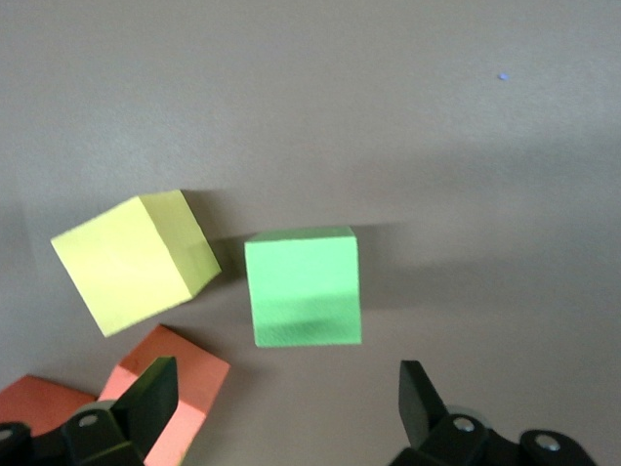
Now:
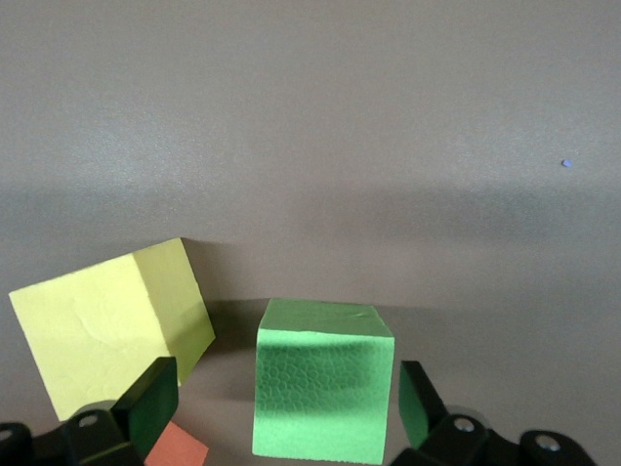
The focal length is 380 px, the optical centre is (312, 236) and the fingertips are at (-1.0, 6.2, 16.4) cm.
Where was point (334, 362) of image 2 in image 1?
[310, 264]
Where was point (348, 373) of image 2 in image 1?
[322, 271]
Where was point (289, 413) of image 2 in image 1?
[281, 310]
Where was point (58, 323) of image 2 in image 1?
[91, 260]
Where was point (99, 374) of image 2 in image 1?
[129, 297]
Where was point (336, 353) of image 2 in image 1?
[310, 255]
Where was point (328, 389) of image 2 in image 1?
[309, 286]
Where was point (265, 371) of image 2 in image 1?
[256, 277]
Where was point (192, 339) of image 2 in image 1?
[200, 267]
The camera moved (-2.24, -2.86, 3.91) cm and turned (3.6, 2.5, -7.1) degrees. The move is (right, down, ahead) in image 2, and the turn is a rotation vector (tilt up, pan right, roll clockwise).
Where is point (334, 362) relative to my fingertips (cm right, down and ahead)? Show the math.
Same point in image 1: (310, 264)
Lens distortion: small
With the camera's turn undone = (310, 264) rotated by (-3.6, -2.5, 7.1) degrees = (288, 287)
Disparity in y = 287 - 362 = -75 px
Pixels from centre = 287 - 236 = 51 px
Depth = (focal length × move down - pixels from centre × move ahead) / disparity = (380 × (-2.86) - 51 × 3.91) / (-75) = (-1086.8 - 199.41) / (-75) = -1286.21 / (-75) = 17.1 cm
Right of the camera = (x - centre x) × depth / focal length = (334 - 312) × 17.1 / 380 = 1.0 cm
Down from the camera = (y - centre y) × depth / focal length = (362 - 236) × 17.1 / 380 = 5.7 cm
Offset = (right, down, depth) - fingertips = (1.0, 5.7, 17.1) - (-1.0, 6.2, 16.4) = (2.0, -0.5, 0.7) cm
If I closed now, would that point be between the fingertips? maybe
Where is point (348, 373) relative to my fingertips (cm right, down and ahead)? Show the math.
Same point in image 1: (322, 271)
Lens distortion: small
With the camera's turn undone = (322, 271) rotated by (-3.6, -2.5, 7.1) degrees = (300, 295)
Disparity in y = 295 - 373 = -78 px
Pixels from centre = 295 - 236 = 59 px
Depth = (focal length × move down - pixels from centre × move ahead) / disparity = (380 × (-2.86) - 59 × 3.91) / (-78) = (-1086.8 - 230.69) / (-78) = -1317.49 / (-78) = 16.9 cm
Right of the camera = (x - centre x) × depth / focal length = (348 - 312) × 16.9 / 380 = 1.6 cm
Down from the camera = (y - centre y) × depth / focal length = (373 - 236) × 16.9 / 380 = 6.1 cm
Offset = (right, down, depth) - fingertips = (1.6, 6.1, 16.9) - (-1.0, 6.2, 16.4) = (2.6, -0.1, 0.5) cm
If I closed now, would that point be between the fingertips? maybe
